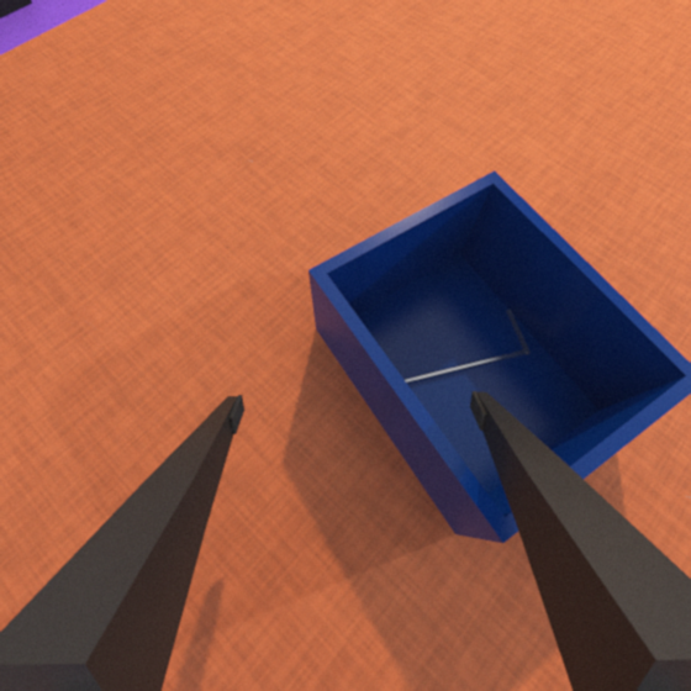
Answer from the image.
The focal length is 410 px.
Is the closest approach of the TCP's axis to the bin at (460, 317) within 3 centimeters? Return a boolean.
false
gap between jaw tips and the hex key?
around 10.1 centimeters
wrist cam: the spot at (576, 196) above or below the jaws' center line, how far
up by 5.8 centimeters
Tell me whether the jaws would still fall short of the bin once pushed 13 centimeters along their axis. Return a boolean.
false
Which direction and how far sideways to align the fingertips with the spot at (686, 425)?
right by 19.1 centimeters
From the camera, how far is the spot at (686, 425)?
around 23.4 centimeters
Need the vertical delta between the gripper's pointing axis and the spot at (209, 53) in gripper coordinates.
up by 15.8 centimeters
In the tool frame, what's the up-or-down component of the offset to the spot at (686, 425) from the tool axis?
down by 4.8 centimeters
